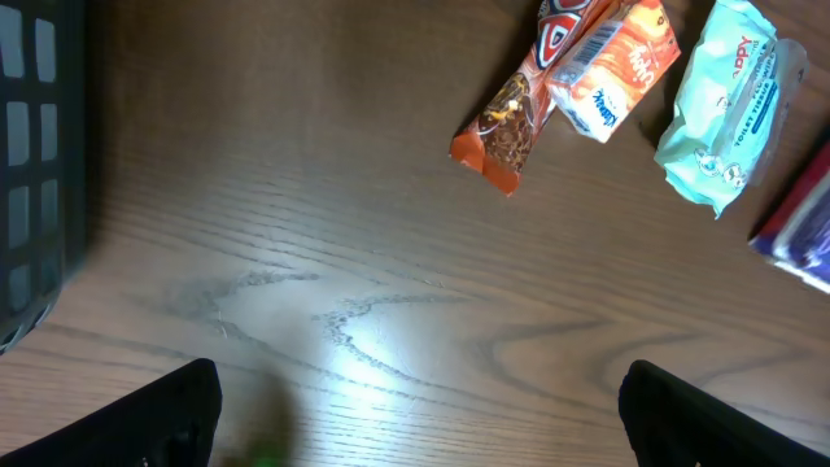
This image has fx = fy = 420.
Query: From where the fingers are now, what move reaches the orange packet @ (490, 147)? Give all three directions. (in mm)
Result: right: 44 mm, then up: 8 mm, then forward: 178 mm
Query: sideways offset the orange pack @ (612, 66) vs gripper
(in mm)
Result: right: 109 mm
Query: The teal packet @ (747, 66), left of the hand or right of it?
Result: right
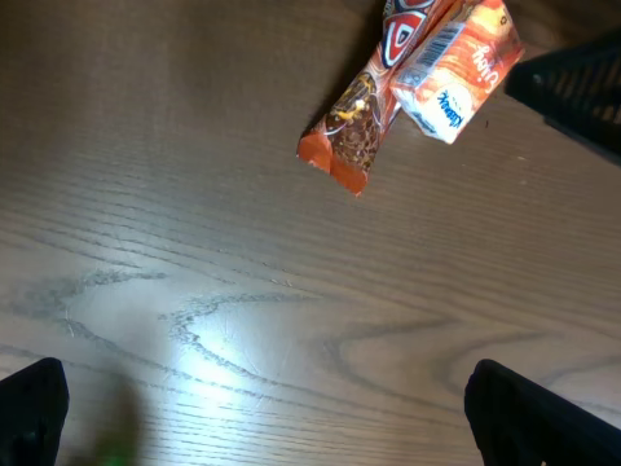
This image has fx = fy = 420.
Query: From where the fingers are now, what move reaches the orange packet @ (452, 71)? Give all three directions. (in mm)
Result: right: 106 mm, then up: 51 mm, then forward: 180 mm
